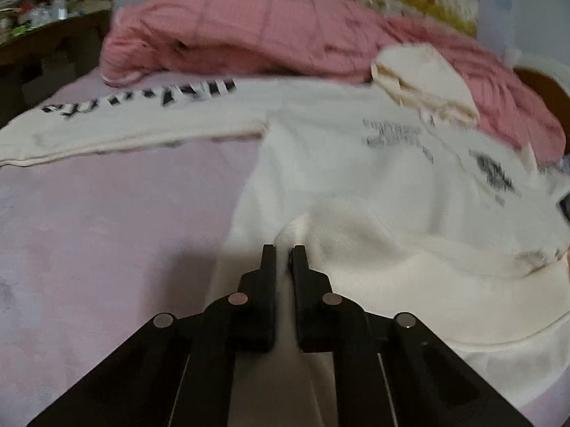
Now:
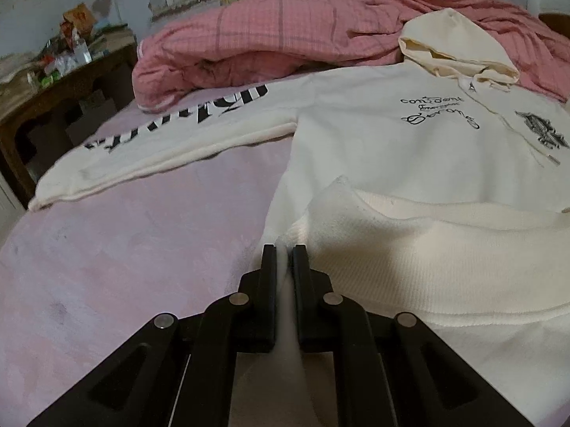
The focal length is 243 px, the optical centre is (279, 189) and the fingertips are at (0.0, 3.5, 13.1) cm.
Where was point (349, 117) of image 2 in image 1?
[315, 128]
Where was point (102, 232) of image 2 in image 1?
[52, 207]
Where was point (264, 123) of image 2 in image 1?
[230, 120]
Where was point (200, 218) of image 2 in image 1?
[160, 207]
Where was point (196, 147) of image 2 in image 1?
[159, 132]
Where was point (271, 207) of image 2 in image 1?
[238, 206]
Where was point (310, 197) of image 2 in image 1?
[275, 201]
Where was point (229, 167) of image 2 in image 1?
[192, 159]
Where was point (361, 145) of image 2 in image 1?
[324, 158]
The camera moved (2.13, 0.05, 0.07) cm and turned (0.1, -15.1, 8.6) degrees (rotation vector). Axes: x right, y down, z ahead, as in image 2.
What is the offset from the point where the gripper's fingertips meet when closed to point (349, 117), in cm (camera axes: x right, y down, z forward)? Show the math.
In image 1: (315, 128)
Lens distortion: too large to triangulate
Estimated depth ≈ 24.1 cm
Right of the camera ≈ 7.5 cm
Down from the camera ≈ -7.6 cm
Offset = (right, down, depth) - fingertips = (7.5, -7.6, 24.1) - (0.0, 3.5, 13.1) = (7.5, -11.1, 11.0) cm
Between the fingers? no
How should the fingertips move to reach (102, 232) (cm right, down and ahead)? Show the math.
In image 1: (52, 207)
Lens distortion: too large to triangulate
Estimated depth ≈ 18.9 cm
Right of the camera ≈ -17.4 cm
Down from the camera ≈ 4.3 cm
Offset = (right, down, depth) - fingertips = (-17.4, 4.3, 18.9) - (0.0, 3.5, 13.1) = (-17.4, 0.8, 5.8) cm
Between the fingers? no
